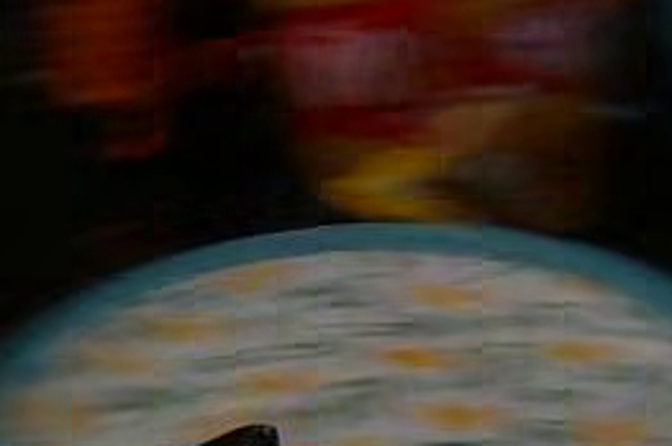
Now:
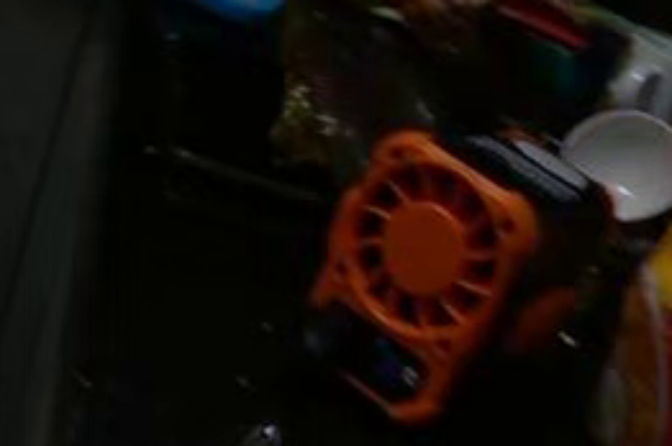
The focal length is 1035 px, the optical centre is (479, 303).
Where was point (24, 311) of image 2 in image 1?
hidden
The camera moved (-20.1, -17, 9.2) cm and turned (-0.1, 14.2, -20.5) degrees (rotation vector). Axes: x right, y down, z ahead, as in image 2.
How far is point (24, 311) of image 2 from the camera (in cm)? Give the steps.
Match in image 1: hidden, so can't triangulate
Depth by eye ≈ 99.9 cm
